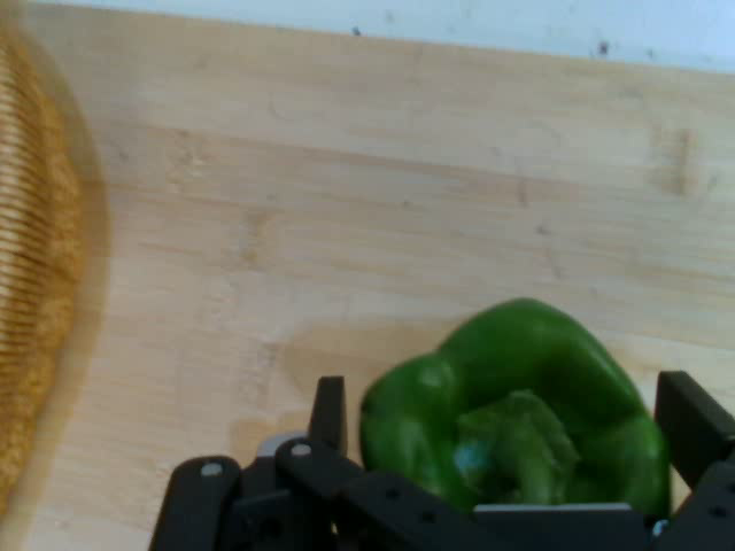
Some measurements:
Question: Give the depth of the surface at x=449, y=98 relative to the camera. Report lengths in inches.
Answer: About 9.7 in from the camera.

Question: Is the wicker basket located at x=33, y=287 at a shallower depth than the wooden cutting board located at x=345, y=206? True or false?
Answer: true

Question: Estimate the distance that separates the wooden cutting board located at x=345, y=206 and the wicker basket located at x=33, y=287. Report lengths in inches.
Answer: ~4.0 in

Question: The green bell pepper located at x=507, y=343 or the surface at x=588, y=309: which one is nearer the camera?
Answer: Looks like the green bell pepper located at x=507, y=343.

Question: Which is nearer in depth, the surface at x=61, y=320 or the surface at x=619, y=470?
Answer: Going with the surface at x=619, y=470.

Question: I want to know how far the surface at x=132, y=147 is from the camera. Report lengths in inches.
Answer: 10.3 in from the camera.

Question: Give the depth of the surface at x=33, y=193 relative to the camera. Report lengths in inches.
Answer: Close to 8.0 in.

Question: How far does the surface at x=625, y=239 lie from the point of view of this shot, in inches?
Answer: 9.1 in, roughly.

